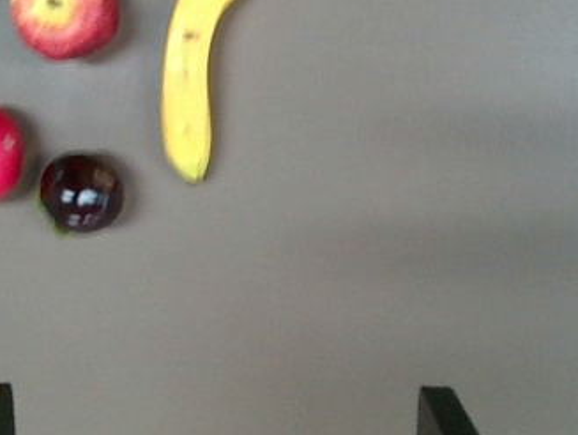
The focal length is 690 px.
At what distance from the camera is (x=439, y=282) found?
545mm

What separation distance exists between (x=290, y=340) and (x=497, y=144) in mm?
221

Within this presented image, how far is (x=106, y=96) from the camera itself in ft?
1.681

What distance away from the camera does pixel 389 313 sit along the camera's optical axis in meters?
0.550

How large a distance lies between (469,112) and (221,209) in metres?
0.202

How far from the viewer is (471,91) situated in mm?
513

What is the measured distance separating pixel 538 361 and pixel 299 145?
0.838 feet

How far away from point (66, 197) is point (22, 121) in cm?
8.8

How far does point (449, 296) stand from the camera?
0.547 metres

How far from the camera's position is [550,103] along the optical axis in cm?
51.6

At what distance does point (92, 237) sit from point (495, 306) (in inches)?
12.61

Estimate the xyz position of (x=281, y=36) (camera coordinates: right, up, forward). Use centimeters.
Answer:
(-0.5, 13.6, 50.4)

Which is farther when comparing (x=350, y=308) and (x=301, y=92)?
(x=350, y=308)

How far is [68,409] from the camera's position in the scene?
56.5 centimetres

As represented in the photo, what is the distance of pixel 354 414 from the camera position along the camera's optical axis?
22.37 inches

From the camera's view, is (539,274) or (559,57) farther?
(539,274)

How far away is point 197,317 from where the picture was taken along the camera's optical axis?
21.63 inches

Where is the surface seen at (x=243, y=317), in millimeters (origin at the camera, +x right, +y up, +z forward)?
(-37, -78, 550)

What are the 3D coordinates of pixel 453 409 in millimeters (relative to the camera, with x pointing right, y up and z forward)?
(33, -39, 143)

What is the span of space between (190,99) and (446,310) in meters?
0.258

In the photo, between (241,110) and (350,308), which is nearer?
(241,110)
